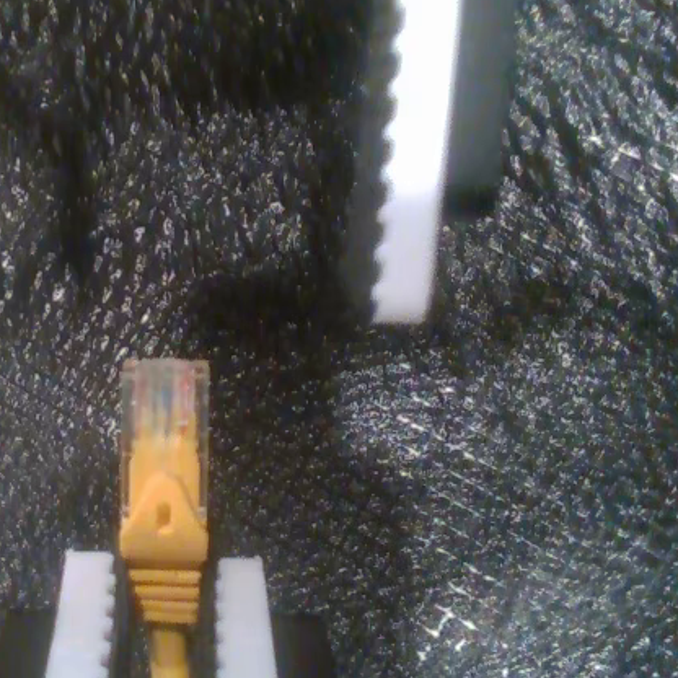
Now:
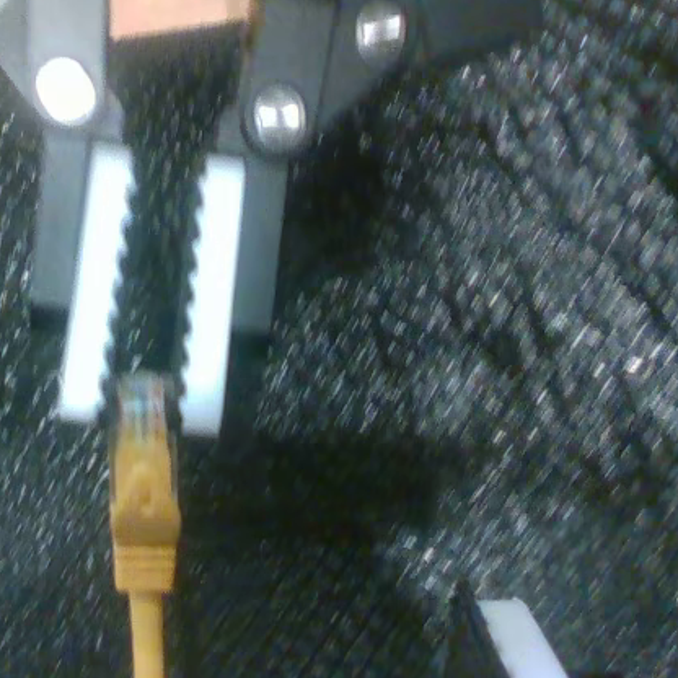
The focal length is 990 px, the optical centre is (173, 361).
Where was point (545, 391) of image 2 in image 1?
[583, 217]
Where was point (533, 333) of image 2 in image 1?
[568, 153]
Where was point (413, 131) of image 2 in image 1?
out of view
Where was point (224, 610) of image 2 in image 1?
[259, 480]
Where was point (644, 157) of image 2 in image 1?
out of view
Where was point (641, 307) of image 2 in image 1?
out of view
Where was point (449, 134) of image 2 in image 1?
out of view
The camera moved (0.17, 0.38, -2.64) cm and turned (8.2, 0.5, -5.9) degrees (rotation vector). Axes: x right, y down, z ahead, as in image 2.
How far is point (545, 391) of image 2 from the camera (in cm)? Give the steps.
In image 1: (583, 217)
Lens distortion: small
Without the rotation = (583, 217) rotated by (-8.2, -0.5, 5.9) degrees = (575, 402)
Disparity in x = 575 - 545 = 30 px
Pixels from centre = 575 - 173 = 402 px
Depth = (focal length * move right - pixels from centre * move ahead) / disparity = (990 * 0.17 - 402 * (-2.64)) / 30 = (168.3 - (-1061.28)) / 30 = 1229.58 / 30 = 41.0 cm
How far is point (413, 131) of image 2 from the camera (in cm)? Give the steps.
In image 1: out of view, so can't triangulate
Estimated depth ~ 44.5 cm
